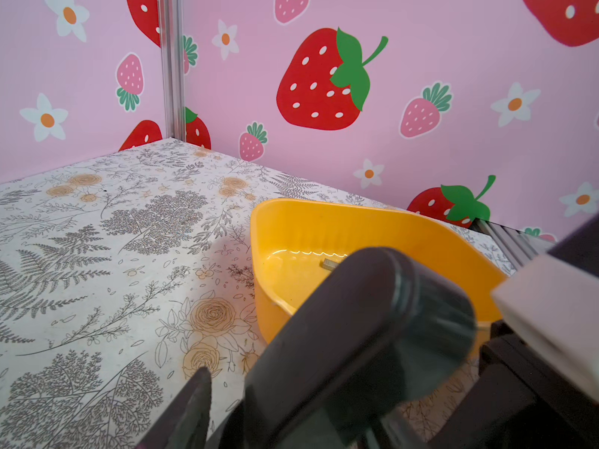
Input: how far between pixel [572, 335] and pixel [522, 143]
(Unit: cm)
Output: Around 54.7cm
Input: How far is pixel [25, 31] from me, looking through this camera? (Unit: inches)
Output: Around 12.6in
